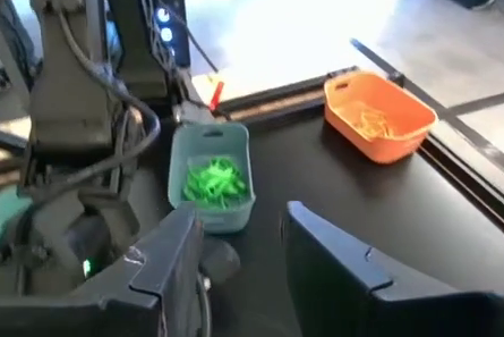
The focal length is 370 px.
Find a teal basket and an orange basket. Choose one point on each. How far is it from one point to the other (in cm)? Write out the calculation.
Teal basket: pixel (204, 142), depth ~ 54.4 cm
Orange basket: pixel (385, 120), depth ~ 57.3 cm
Difference in the image plane ~ 28.4 cm
Depth difference = 57.3 - 54.4 = 2.9 cm
Total distance = sqrt(difference in the image plane**2 + depth difference**2) = sqrt(28.4**2 + 2.9**2) = 28.5 cm
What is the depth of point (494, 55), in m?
2.276
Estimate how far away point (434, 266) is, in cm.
42.3
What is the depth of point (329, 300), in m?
0.072
